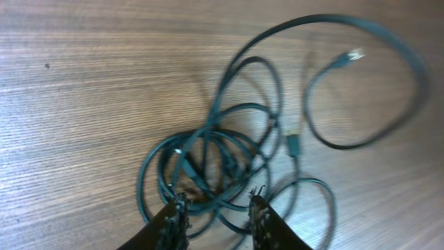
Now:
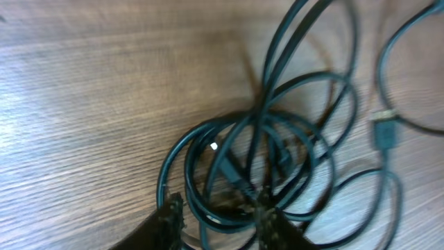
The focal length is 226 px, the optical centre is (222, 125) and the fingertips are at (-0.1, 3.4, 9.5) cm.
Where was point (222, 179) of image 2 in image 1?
[186, 179]
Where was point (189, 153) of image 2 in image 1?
[161, 158]
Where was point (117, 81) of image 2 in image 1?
[115, 107]
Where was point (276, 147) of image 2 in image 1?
[225, 157]
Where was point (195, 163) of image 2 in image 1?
[165, 165]
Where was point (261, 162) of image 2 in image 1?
[215, 168]
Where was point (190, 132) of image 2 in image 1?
[162, 143]
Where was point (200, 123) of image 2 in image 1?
[170, 136]
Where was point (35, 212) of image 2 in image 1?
[50, 193]
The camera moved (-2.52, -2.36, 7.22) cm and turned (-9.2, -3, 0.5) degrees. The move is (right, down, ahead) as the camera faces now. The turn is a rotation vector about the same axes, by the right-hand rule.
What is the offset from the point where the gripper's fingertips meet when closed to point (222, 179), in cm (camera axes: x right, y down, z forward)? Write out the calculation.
Match in image 1: (186, 179)
Lens distortion: small
With the camera's turn undone = (186, 179) rotated by (9.2, 3, -0.5) degrees = (199, 142)
Parallax in y = 142 - 179 = -37 px
Pixels from centre = 142 - 125 = 17 px
Depth = (focal length * move down - pixels from centre * move ahead) / parallax = (226 * (-2.36) - 17 * 7.22) / (-37) = (-533.36 - 122.74) / (-37) = -656.1 / (-37) = 17.7 cm
Right of the camera = (x - centre x) * depth / focal length = (222 - 222) * 17.7 / 226 = 0.0 cm
Down from the camera = (y - centre y) * depth / focal length = (179 - 125) * 17.7 / 226 = 4.2 cm
Offset = (right, down, depth) - fingertips = (0.0, 4.2, 17.7) - (-0.1, 3.4, 9.5) = (0.1, 0.8, 8.2) cm
Between the fingers? no
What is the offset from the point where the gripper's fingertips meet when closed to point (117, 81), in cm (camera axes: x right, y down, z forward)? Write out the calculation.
Match in image 1: (115, 107)
Lens distortion: small, but there's too little parallax to triangulate reliably
Estimated depth ~ 13.5 cm
Right of the camera = (x - centre x) * depth / focal length = (117 - 222) * 13.5 / 226 = -6.3 cm
Down from the camera = (y - centre y) * depth / focal length = (81 - 125) * 13.5 / 226 = -2.6 cm
Offset = (right, down, depth) - fingertips = (-6.3, -2.6, 13.5) - (-0.1, 3.4, 9.5) = (-6.2, -6.0, 4.0) cm
Between the fingers? no
